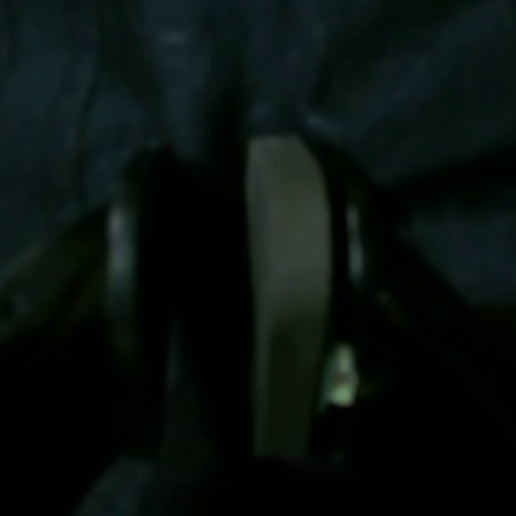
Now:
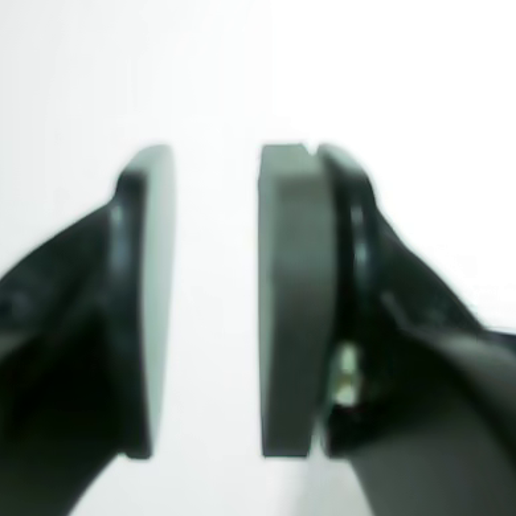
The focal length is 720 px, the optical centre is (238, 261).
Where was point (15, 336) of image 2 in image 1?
on the gripper
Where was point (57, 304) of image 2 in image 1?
on the gripper
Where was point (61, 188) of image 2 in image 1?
out of view
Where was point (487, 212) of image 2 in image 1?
out of view
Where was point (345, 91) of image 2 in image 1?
out of view
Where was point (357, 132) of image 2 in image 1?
out of view
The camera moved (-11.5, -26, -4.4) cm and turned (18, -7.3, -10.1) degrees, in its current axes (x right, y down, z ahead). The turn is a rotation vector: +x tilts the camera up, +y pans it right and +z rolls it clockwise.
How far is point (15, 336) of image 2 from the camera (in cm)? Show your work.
Same point in image 1: it moves with the camera, so can't triangulate
Depth ≈ 7.9 cm
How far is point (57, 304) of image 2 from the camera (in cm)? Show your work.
Same point in image 1: it moves with the camera, so can't triangulate
Depth ≈ 8.5 cm
